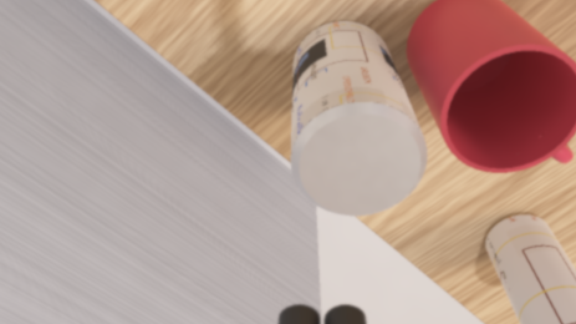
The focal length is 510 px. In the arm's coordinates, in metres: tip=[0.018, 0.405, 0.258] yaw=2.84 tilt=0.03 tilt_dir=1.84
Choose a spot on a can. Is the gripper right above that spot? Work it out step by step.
Can: pixel (352, 123)
Where the gripper would land: (308, 24)
Offset right in the picture ≈ 0.018 m
Offset up in the picture ≈ -0.005 m
Picture right, in the arm's axes = (cos(yaw), sin(yaw)) = (cos(2.84), sin(2.84)) = (-0.955, 0.297)
Picture up, in the arm's axes = (-sin(yaw), cos(yaw)) = (-0.297, -0.955)
Move = offset right × picture right + offset up × picture up = 0.018 × (-0.955, 0.297) + (-0.005) × (-0.297, -0.955) = (-0.016, 0.010) m
Goal = tip + move = (0.018, 0.405) + (-0.016, 0.010) = (0.002, 0.415) m
Distance to move = √((-0.016)² + 0.010²) = 0.019 m
Lined up (within 0.02 m)? 0.019 < 0.02, so yes
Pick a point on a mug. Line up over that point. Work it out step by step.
Mug: pixel (504, 91)
Where the gripper would land: (308, 24)
Offset right in the picture ≈ 0.128 m
Offset up in the picture ≈ -0.038 m
Picture right, in the arm's axes = (cos(yaw), sin(yaw)) = (cos(2.84), sin(2.84)) = (-0.955, 0.297)
Picture up, in the arm's axes = (-sin(yaw), cos(yaw)) = (-0.297, -0.955)
Move = offset right × picture right + offset up × picture up = 0.128 × (-0.955, 0.297) + (-0.038) × (-0.297, -0.955) = (-0.111, 0.074) m
Goal = tip + move = (0.018, 0.405) + (-0.111, 0.074) = (-0.093, 0.479) m
Distance to move = √((-0.111)² + 0.074²) = 0.133 m
Lined up to begin with (within 0.02 m)? 0.133 ≥ 0.02, so no
